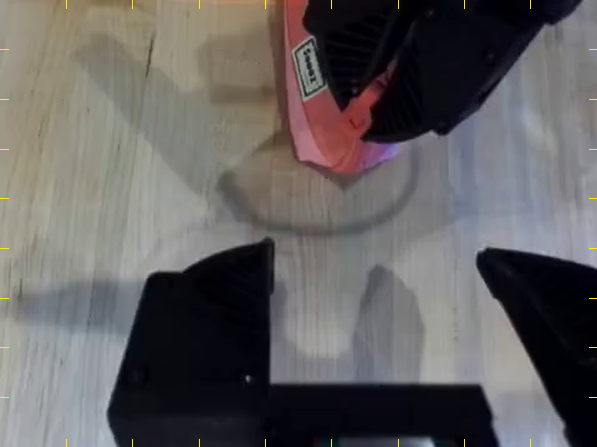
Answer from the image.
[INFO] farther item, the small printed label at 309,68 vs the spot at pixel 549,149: the spot at pixel 549,149
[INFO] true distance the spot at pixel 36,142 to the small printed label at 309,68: 179 millimetres
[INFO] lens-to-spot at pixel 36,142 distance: 281 millimetres
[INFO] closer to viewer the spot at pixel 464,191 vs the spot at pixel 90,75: the spot at pixel 90,75
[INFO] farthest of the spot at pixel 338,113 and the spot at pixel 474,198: the spot at pixel 474,198
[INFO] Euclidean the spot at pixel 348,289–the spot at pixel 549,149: 211 millimetres
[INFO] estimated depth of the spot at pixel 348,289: 308 millimetres
